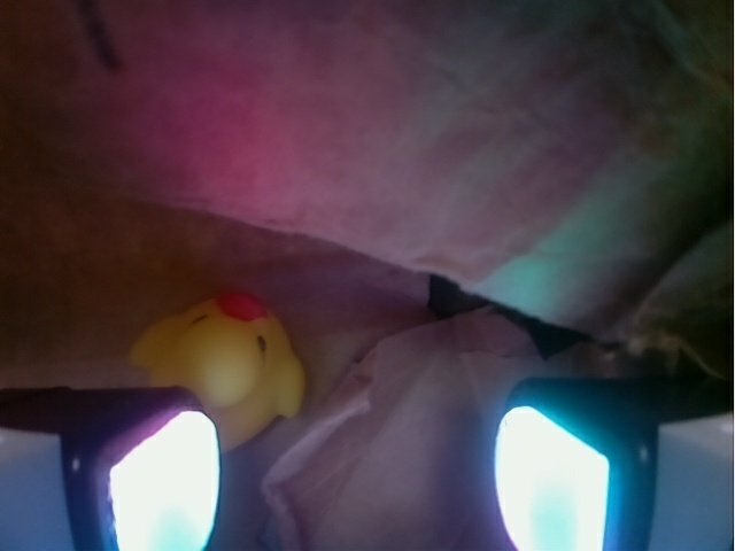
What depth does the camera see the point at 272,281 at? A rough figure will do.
10cm.
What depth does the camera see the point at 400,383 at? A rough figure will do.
9cm.
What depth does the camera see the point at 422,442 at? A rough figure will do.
9cm.
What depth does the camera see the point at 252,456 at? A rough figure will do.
8cm.
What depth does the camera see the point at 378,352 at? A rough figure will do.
9cm.
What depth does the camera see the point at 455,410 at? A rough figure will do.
10cm.
